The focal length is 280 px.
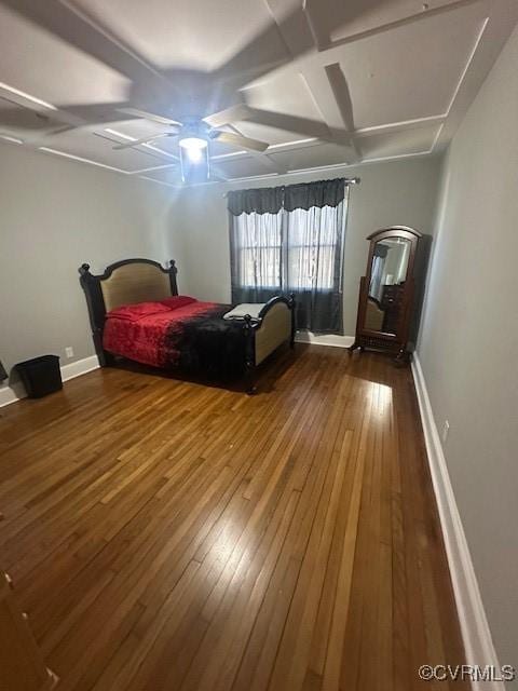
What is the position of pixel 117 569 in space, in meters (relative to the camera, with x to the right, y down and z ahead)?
(-0.69, 1.09, 1.38)

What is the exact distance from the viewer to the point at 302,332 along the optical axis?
4.62 metres

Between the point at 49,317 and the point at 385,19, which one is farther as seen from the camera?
the point at 49,317

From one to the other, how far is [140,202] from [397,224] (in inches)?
145

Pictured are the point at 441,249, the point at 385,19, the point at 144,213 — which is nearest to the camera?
the point at 385,19

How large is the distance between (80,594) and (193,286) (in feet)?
14.9

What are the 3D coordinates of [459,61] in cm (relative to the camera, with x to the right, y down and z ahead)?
(117, -166, 166)

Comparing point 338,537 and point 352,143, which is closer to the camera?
point 338,537

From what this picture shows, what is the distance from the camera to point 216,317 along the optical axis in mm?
3619

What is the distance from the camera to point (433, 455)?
1975 millimetres

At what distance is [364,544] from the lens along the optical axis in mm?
1470

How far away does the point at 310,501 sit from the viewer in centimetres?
174

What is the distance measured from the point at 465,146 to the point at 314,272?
2.25m

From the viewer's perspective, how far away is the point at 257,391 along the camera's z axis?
311 cm

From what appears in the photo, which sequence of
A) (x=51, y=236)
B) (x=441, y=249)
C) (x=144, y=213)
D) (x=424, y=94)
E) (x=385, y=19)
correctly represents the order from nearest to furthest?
(x=385, y=19)
(x=424, y=94)
(x=441, y=249)
(x=51, y=236)
(x=144, y=213)

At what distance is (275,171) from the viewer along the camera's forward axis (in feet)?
12.9

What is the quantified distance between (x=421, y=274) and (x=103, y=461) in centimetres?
407

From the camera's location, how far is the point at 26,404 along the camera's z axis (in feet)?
9.63

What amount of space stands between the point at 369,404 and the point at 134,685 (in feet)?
7.93

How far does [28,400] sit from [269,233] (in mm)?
3747

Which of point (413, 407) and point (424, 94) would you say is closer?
point (424, 94)

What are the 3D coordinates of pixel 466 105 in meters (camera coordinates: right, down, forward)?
(1.56, -1.81, 2.13)

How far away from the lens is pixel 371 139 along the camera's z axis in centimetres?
288
